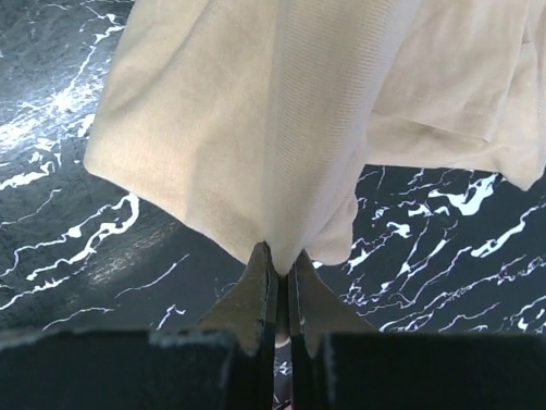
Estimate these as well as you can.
pixel (425, 393) depth value (m): 0.031
deeper of pixel (441, 224) and pixel (384, 132): pixel (441, 224)
camera-to-pixel (389, 89) distance (m): 0.252
pixel (426, 243) distance to camera (m): 0.322
pixel (473, 158) distance from lens (m): 0.287
measured depth of pixel (537, 146) (m): 0.282
3D distance between pixel (537, 146) and pixel (473, 158) (m): 0.044
